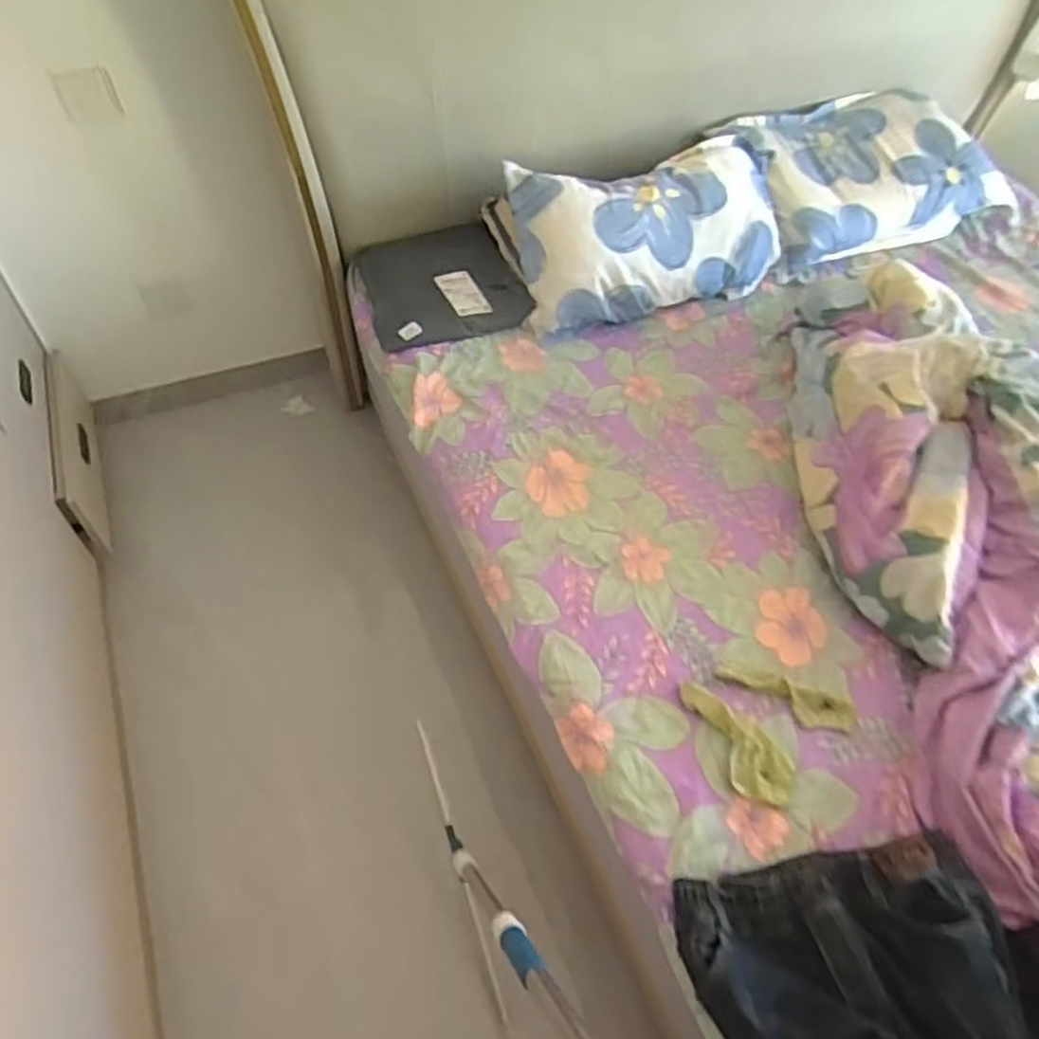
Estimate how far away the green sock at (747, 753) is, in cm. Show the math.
Endpoints: (678, 691), (791, 792)
Real size ~ 20.0 cm
Size in pixels = sqrt((791 - 678)**2 + (792 - 691)**2) = 152 px
Focal length ~ 750 px
Depth = focal length * real size / size in pixels = 750 * 20.0 / 152 = 98.7 cm
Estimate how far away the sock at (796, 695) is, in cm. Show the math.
Endpoints: (713, 674), (855, 723)
Real size ~ 20.6 cm
Size in pixels = sqrt((855 - 713)**2 + (723 - 674)**2) = 150 px
Depth = focal length * real size / size in pixels = 750 * 20.6 / 150 = 103.0 cm
